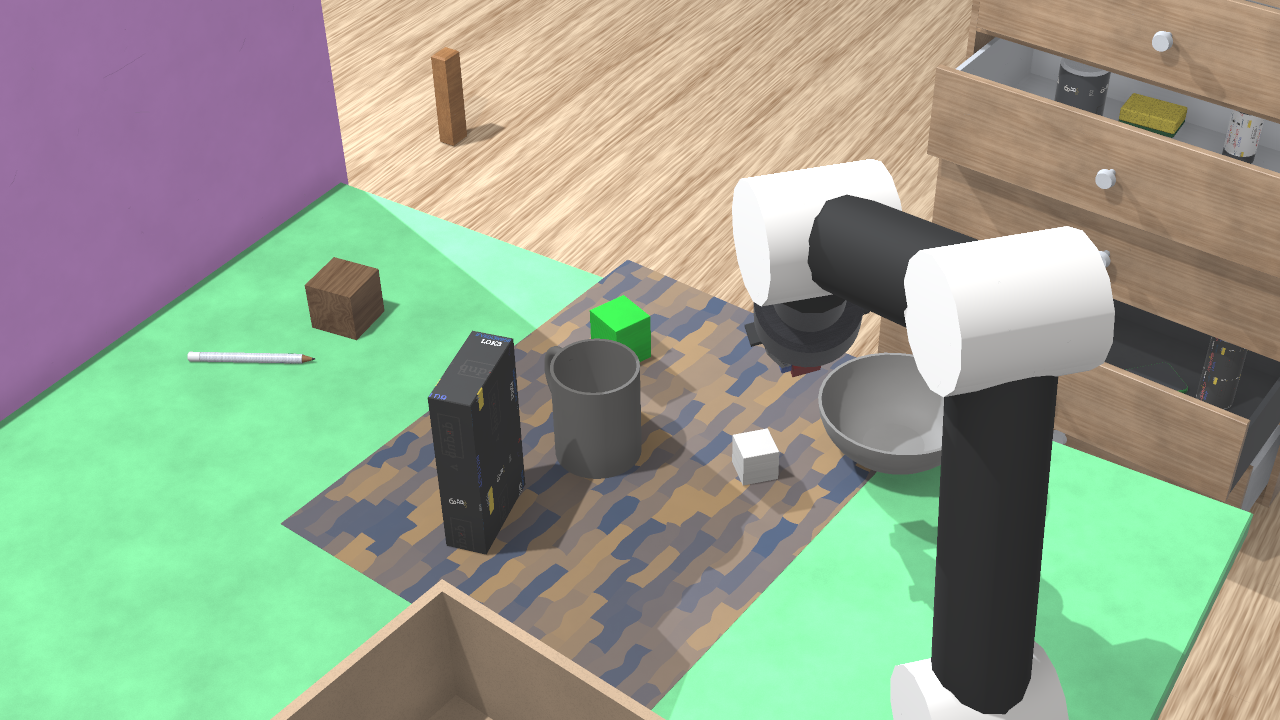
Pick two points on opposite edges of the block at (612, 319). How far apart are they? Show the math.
Real span ≈ 6.4 cm
Edge pixels: (591, 309), (650, 337)
Span in pixels = √((650 − 591)² + (337 − 309)²) = 65 px
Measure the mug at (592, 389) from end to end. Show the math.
Real span ≈ 12.5 cm
Edge pixels: (591, 339), (595, 478)
Span in pixels = √((595 − 591)² + (478 − 339)²) = 139 px
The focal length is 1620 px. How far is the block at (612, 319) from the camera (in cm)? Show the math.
Distance from the camera = focal length × real span ÷ span in pixels = 1620 × 6.4 ÷ 65 = 159.5 cm
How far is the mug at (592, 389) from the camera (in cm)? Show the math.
Distance from the camera = focal length × real span ÷ span in pixels = 1620 × 12.5 ÷ 139 = 145.7 cm
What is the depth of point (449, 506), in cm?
136.6
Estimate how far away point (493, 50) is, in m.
3.721
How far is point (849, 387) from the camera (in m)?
1.510
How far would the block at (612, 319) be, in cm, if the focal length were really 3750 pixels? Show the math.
Distance from the camera = focal length × real span ÷ span in pixels = 3750 × 6.4 ÷ 65 = 369.2 cm
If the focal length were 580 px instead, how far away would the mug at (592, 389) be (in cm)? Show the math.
Distance from the camera = focal length × real span ÷ span in pixels = 580 × 12.5 ÷ 139 = 52.2 cm
